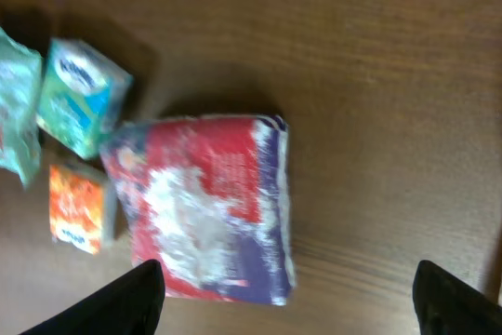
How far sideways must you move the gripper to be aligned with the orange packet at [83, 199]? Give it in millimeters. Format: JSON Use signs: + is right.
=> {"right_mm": -174}
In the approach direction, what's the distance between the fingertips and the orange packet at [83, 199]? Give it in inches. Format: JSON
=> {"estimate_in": 5.9}
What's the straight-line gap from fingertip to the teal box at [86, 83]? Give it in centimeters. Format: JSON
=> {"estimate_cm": 21.6}
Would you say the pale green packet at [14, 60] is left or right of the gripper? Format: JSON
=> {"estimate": "left"}
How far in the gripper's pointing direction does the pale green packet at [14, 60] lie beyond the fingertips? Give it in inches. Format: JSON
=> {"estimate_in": 6.2}
